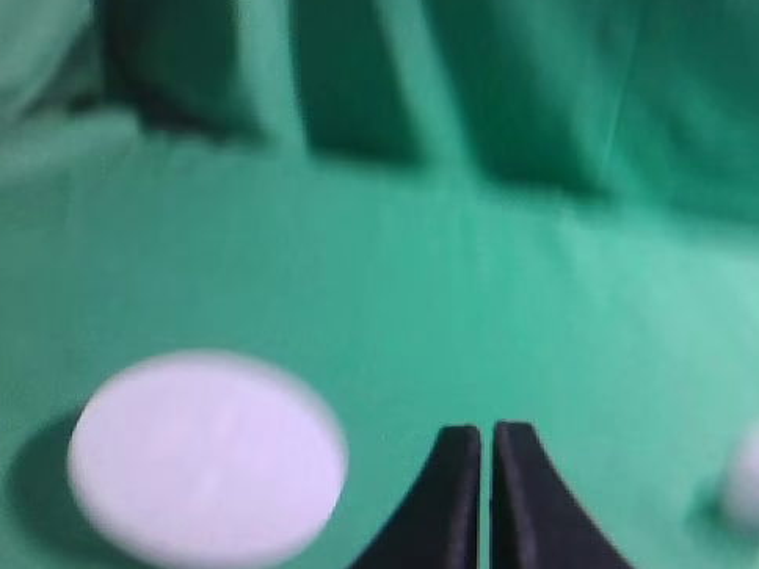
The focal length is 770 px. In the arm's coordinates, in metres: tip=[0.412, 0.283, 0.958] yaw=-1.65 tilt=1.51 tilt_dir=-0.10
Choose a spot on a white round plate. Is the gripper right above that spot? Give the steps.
White round plate: pixel (210, 458)
Where the gripper would land: below the picture
Gap right in the picture ≈ -0.083 m
Gap up in the picture ≈ 0.173 m
Picture right, in the arm's axes = (cos(yaw), sin(yaw)) = (cos(-1.65), sin(-1.65)) = (-0.079, -0.997)
Picture up, in the arm's axes = (-sin(yaw), cos(yaw)) = (0.997, -0.079)
Move = gap right * picture right + gap up * picture up = -0.083 * (-0.079, -0.997) + 0.173 * (0.997, -0.079) = (0.179, 0.069) m
Target = tip + move = (0.412, 0.283) + (0.179, 0.069) = (0.591, 0.352) m
Distance to move = sqrt(0.179^2 + 0.069^2) = 0.192 m
Lined up (within 0.02 m)? 0.192 >= 0.02, so no
